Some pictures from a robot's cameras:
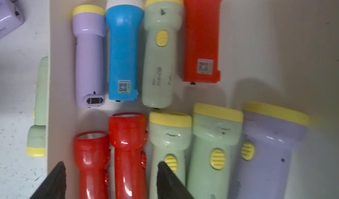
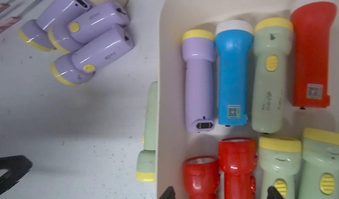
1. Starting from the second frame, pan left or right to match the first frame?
right
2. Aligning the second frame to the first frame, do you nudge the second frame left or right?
left
